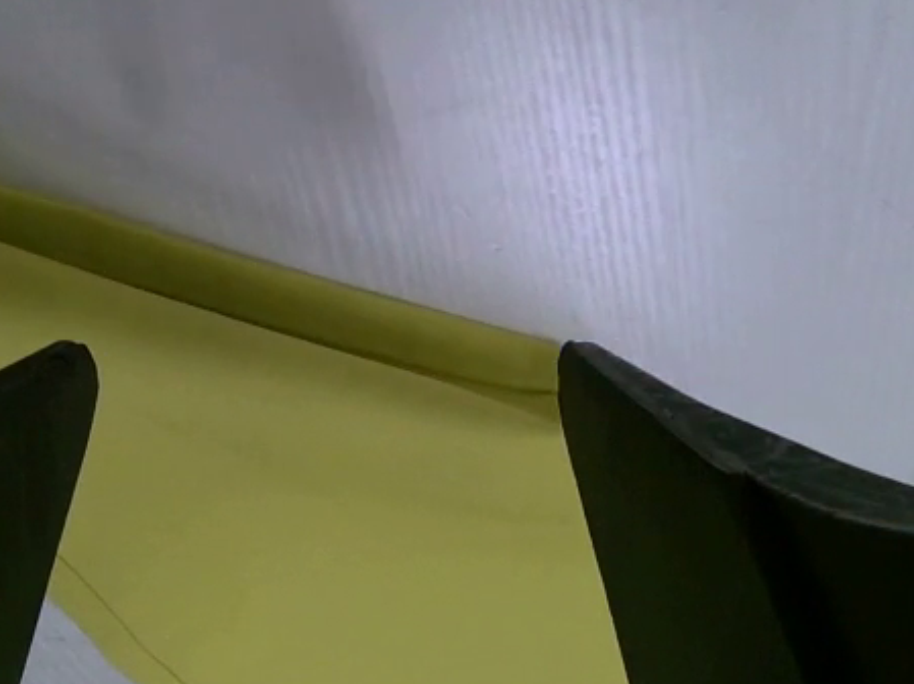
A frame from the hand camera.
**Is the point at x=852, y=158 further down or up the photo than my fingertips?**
The point at x=852, y=158 is further up in the photo.

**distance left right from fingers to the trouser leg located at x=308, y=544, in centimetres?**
The arm's lateral step to align the jaws with the trouser leg located at x=308, y=544 is 0.8 cm to the left.

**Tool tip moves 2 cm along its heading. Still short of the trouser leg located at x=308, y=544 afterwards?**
no

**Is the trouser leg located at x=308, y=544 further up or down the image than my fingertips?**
The trouser leg located at x=308, y=544 is further down in the image.

